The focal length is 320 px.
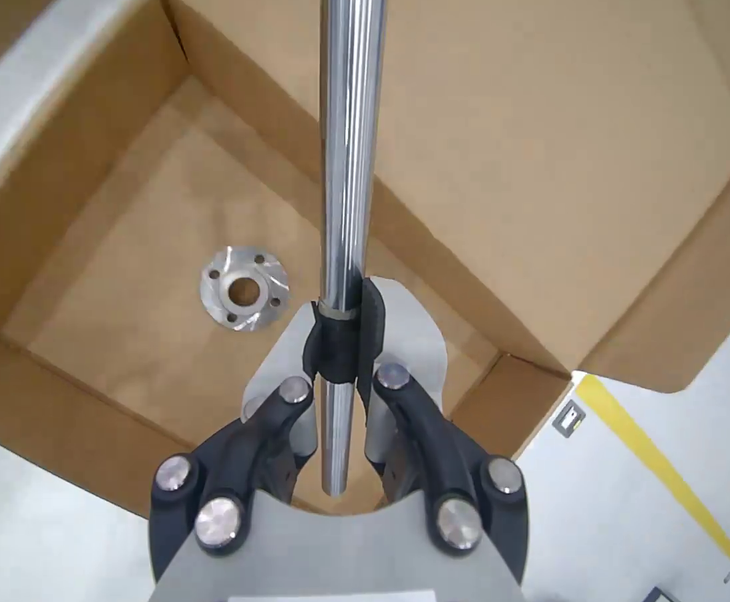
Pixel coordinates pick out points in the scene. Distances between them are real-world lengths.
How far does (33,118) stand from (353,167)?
14.1cm

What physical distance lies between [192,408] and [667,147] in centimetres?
35.6

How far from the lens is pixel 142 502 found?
183mm

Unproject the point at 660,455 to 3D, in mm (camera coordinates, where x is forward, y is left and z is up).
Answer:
(1149, -1067, -562)

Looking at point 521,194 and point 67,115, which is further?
point 521,194

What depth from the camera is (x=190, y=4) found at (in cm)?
12.0

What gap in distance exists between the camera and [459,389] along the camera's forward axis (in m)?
0.277

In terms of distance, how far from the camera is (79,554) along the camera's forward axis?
0.749 feet

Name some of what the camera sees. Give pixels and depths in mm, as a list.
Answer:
- polished steel rod (345, 137): 87 mm
- round metal flange (244, 287): 216 mm

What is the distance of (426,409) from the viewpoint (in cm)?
8.0

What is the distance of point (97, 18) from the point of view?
6.78 inches

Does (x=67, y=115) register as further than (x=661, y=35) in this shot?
No

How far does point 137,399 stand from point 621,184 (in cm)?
33.9

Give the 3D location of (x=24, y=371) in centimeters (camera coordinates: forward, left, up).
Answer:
(18.3, 21.0, -4.4)

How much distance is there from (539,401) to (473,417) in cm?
5.5

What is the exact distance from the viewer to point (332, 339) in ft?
0.387

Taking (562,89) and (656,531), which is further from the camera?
(656,531)

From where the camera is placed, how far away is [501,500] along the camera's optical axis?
66 mm
